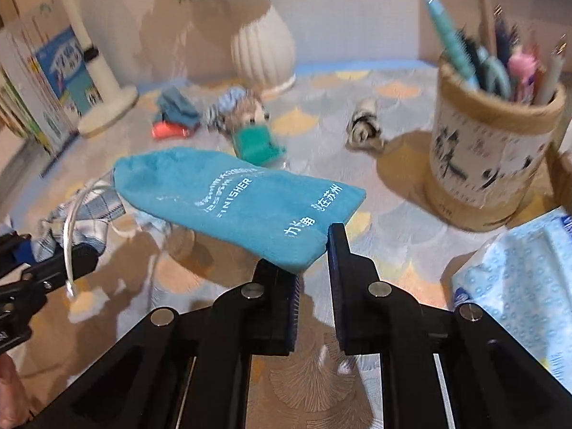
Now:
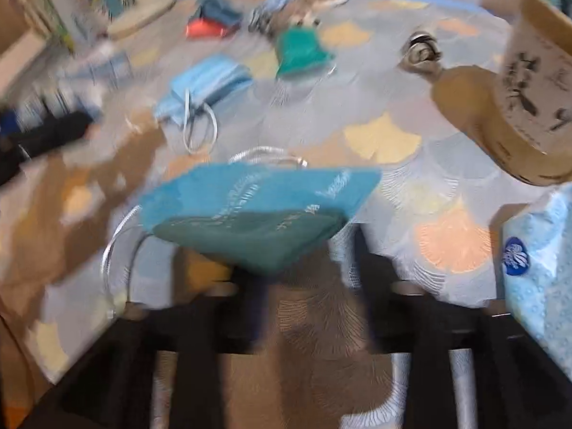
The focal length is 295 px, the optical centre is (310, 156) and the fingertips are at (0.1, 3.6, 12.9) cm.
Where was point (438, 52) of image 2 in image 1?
[378, 129]
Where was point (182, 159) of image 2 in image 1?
[170, 262]
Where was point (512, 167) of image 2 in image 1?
[456, 223]
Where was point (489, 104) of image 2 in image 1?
[427, 172]
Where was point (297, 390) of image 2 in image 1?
out of view
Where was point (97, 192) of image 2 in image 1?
[101, 295]
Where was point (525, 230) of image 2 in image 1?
[469, 281]
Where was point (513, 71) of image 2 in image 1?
[440, 145]
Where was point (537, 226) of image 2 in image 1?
[477, 276]
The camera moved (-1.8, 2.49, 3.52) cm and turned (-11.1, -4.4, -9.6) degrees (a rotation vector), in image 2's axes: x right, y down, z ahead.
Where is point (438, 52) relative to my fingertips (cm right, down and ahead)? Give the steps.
Same point in image 1: (378, 129)
Lens distortion: too large to triangulate
Depth by eye ≈ 22.8 cm
Right of the camera ≈ 11.2 cm
Down from the camera ≈ -9.1 cm
From the fingertips = (right, down, depth) − fingertips = (11.2, -9.1, 22.8) − (0.1, 3.6, 12.9) = (11.1, -12.7, 9.9) cm
Between the fingers? no
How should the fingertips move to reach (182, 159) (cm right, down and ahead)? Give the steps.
Same point in image 1: (170, 262)
Lens distortion: too large to triangulate
Depth by eye ≈ 22.4 cm
Right of the camera ≈ -10.4 cm
Down from the camera ≈ 0.3 cm
From the fingertips = (right, down, depth) − fingertips = (-10.4, 0.3, 22.4) − (0.1, 3.6, 12.9) = (-10.5, -3.3, 9.5) cm
Between the fingers? no
